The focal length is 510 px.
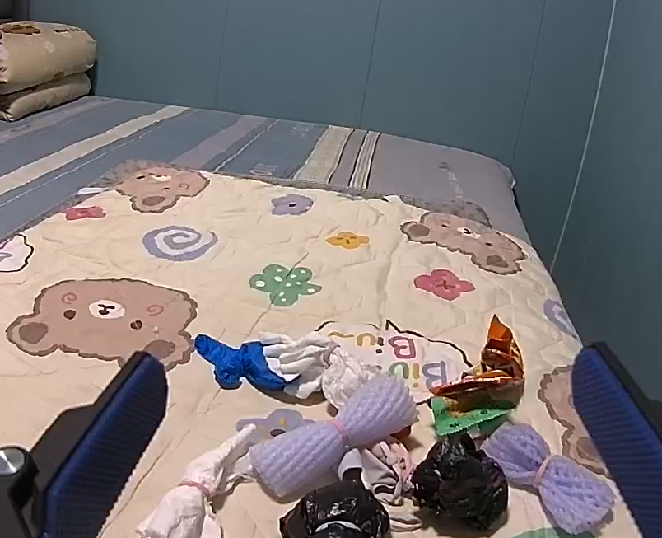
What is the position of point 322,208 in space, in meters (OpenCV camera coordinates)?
(-0.016, -0.109, 0.915)

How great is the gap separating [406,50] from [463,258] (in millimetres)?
1221

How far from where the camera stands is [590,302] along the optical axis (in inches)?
57.46

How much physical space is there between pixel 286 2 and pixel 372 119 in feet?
1.861

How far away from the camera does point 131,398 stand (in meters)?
0.101

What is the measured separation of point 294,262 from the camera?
746 mm

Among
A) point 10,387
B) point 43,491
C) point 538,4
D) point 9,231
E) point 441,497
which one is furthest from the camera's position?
point 538,4

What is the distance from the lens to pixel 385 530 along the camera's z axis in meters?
0.338

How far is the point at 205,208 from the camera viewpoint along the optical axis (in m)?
0.878

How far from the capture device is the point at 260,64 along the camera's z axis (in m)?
1.858

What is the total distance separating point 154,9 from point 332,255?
5.508ft

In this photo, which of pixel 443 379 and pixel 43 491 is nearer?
pixel 43 491

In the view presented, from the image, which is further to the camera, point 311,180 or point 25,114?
point 25,114

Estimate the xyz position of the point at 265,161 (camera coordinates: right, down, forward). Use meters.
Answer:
(-0.183, -0.292, 1.368)

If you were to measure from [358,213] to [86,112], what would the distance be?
1.350 m

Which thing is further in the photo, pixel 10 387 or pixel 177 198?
pixel 177 198

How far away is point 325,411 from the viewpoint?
0.492m

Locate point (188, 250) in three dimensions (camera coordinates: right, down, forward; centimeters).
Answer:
(-21.4, -2.4, 74.2)

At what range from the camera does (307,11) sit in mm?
1733

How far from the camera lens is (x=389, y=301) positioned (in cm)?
67.8

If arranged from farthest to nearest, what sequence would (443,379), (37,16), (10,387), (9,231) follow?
(37,16), (9,231), (443,379), (10,387)

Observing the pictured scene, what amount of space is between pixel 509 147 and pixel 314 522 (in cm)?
173.4

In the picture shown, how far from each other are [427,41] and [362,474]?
167.1 cm
